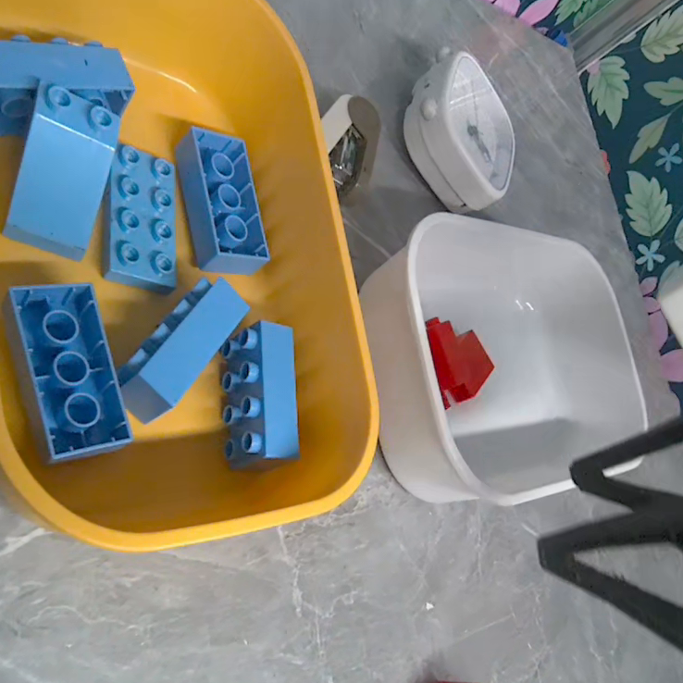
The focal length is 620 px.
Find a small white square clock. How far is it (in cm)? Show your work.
Position in the image: (457, 130)
Endpoints: (421, 77), (502, 196)
Size in the image = √((502 - 421)² + (196 - 77)²) = 144 px
Physical size ≈ 10.2 cm
Depth = focal length · physical size / size in the image = 620 · 10.2 / 144 = 43.9 cm
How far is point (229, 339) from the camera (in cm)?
31.2
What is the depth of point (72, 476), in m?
0.254
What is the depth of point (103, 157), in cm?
25.9
